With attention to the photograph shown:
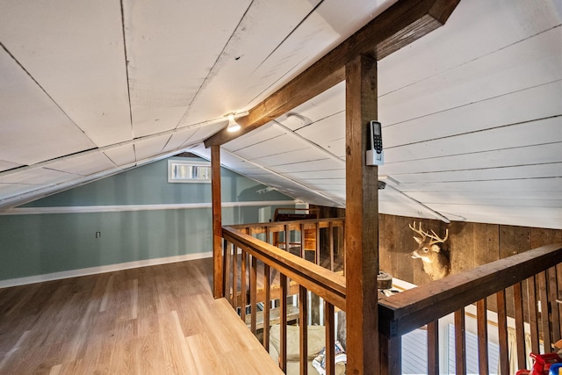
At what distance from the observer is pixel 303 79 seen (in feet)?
3.76

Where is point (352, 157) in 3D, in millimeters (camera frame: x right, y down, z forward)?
(255, -106, 890)

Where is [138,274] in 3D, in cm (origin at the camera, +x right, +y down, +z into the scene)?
(-209, 127, 366)

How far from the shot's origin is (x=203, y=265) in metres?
4.04

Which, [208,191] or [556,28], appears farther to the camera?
[208,191]

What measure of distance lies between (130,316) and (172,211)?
6.92ft

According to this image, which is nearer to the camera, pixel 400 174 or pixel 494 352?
pixel 400 174

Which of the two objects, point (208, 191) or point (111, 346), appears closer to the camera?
point (111, 346)

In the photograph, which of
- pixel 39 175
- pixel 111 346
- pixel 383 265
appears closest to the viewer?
pixel 39 175

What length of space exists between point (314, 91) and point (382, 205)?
2.45 m

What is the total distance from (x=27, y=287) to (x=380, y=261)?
472cm

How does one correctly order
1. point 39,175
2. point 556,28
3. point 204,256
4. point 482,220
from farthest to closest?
point 204,256 → point 482,220 → point 39,175 → point 556,28

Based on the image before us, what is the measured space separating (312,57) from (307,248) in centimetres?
347

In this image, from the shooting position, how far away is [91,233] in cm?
370

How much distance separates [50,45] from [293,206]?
5.06m

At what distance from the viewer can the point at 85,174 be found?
2.25 metres

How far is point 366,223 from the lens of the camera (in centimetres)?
87

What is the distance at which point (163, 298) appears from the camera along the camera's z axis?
2811 mm

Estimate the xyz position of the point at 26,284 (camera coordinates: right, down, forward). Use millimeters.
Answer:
(-3308, 1268, 3256)

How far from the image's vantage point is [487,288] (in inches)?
43.9

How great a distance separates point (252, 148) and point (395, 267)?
8.27 ft

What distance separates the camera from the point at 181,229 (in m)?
4.34

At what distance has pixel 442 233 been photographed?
2.91m
